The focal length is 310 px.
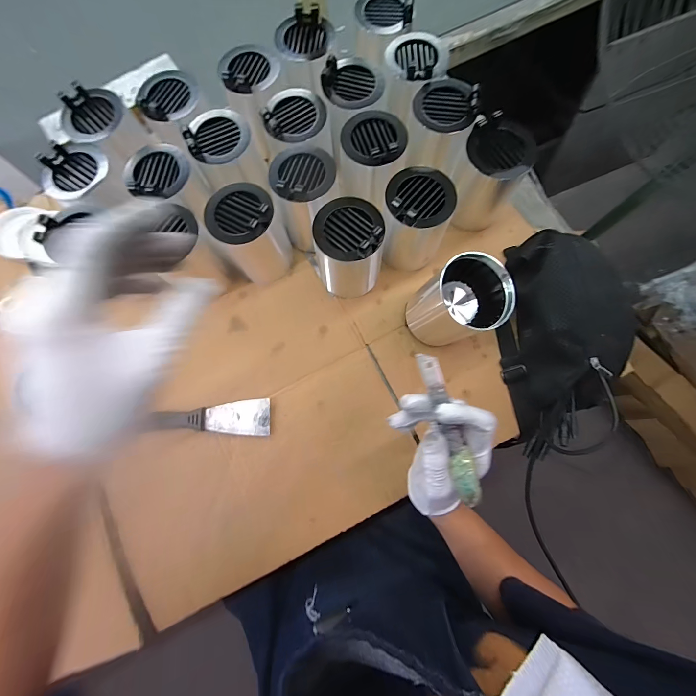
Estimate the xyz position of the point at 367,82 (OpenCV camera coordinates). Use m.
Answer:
(0.026, -0.358, 0.412)

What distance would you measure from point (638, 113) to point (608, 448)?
1.190m

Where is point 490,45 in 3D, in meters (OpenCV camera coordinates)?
(0.310, -0.659, 0.665)

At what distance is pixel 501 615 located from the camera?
340 millimetres

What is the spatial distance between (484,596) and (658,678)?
165 millimetres

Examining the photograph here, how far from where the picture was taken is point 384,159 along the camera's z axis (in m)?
0.385

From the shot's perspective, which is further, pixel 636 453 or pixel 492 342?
pixel 636 453

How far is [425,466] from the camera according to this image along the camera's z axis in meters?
0.267

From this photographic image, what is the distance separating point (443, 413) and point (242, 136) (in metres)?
0.423

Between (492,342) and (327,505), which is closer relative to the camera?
(327,505)

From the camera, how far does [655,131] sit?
1.044 m

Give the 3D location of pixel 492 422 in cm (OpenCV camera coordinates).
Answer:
(12.7, 6.5, 26.9)

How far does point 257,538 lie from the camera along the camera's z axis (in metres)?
0.401

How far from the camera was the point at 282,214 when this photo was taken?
45.7cm

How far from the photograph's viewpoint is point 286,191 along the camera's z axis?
367mm

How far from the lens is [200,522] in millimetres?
409

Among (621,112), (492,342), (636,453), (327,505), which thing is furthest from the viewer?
(636,453)

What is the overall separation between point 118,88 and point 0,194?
0.290 metres

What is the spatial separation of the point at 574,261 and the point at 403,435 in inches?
11.77

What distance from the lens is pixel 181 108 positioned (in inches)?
16.76

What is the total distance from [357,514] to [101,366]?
0.345 m

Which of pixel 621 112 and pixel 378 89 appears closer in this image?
pixel 378 89

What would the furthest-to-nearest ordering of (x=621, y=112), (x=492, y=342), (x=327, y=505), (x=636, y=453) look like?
(x=636, y=453), (x=621, y=112), (x=492, y=342), (x=327, y=505)
